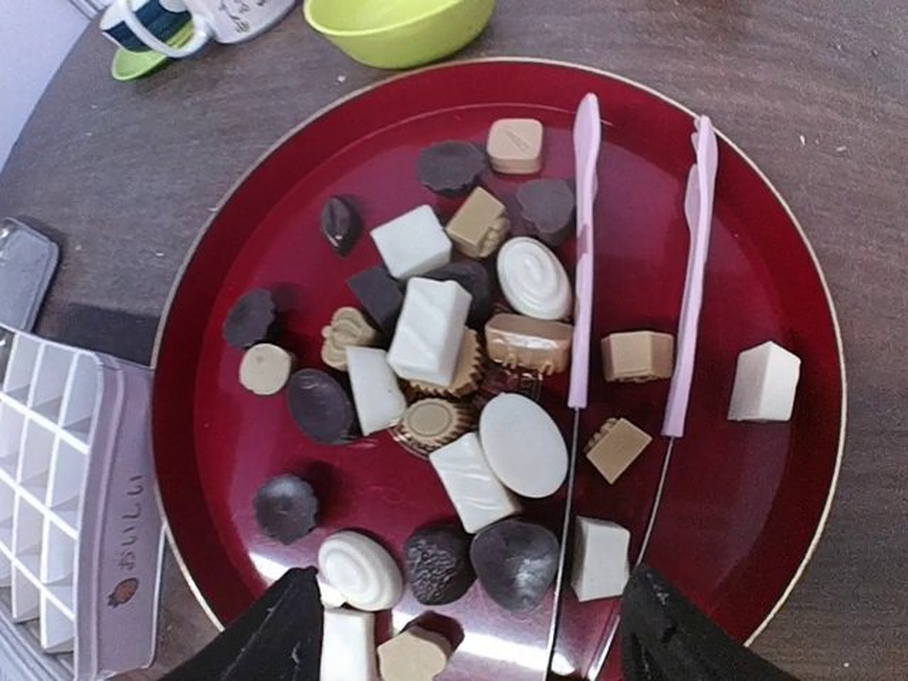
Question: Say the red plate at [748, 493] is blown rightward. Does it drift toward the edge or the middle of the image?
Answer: The edge.

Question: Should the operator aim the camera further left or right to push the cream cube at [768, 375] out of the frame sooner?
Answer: Left.

